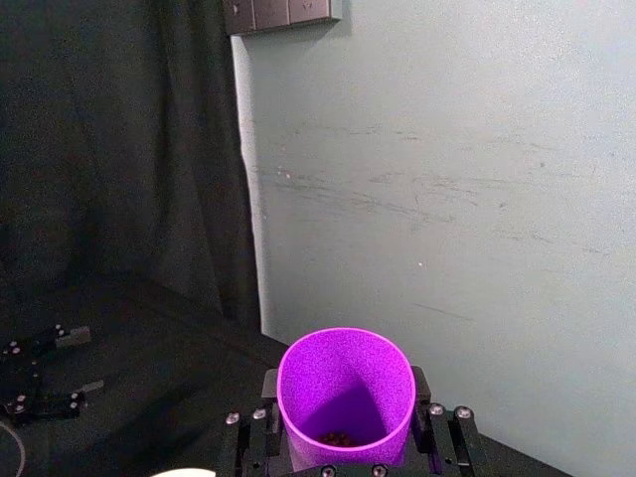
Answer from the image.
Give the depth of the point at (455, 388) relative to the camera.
Estimated at 789 mm.

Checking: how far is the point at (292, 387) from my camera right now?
160 mm or so.

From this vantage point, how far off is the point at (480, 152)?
Close to 615 mm.

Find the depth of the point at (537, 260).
615 mm or so.

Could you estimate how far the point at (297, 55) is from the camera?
Roughly 763 mm from the viewpoint.

